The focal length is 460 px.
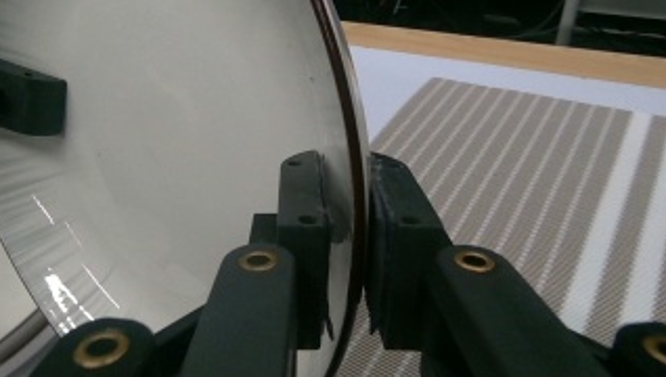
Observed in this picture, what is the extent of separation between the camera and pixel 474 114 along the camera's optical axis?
0.354 meters

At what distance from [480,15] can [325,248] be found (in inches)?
67.93

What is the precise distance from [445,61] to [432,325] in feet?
1.279

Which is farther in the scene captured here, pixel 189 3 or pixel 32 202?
pixel 32 202

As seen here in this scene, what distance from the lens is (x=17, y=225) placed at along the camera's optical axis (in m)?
0.174

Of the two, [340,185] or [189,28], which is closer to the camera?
[340,185]

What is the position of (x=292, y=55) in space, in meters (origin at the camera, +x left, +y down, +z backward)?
(0.009, -0.031, -0.103)

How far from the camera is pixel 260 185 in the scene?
0.418 ft

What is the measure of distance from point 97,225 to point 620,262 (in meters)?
0.247

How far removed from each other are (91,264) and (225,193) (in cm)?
7.7

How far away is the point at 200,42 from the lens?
0.414ft

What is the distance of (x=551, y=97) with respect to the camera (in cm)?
35.6

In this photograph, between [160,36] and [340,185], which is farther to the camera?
[160,36]

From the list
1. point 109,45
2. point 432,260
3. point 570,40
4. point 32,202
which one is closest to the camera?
point 432,260

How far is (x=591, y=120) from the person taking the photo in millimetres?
329

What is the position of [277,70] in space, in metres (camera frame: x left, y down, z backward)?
(0.014, -0.029, -0.109)

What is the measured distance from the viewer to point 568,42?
1532 millimetres

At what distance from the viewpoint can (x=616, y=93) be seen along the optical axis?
35.1cm

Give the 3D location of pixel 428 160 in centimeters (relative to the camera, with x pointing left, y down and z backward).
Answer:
(-6.5, -2.0, -31.8)

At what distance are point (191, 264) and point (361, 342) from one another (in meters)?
0.100

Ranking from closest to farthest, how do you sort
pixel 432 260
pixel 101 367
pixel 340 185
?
pixel 101 367 < pixel 432 260 < pixel 340 185

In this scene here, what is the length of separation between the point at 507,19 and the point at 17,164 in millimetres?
1749

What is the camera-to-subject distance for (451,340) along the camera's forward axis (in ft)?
0.221
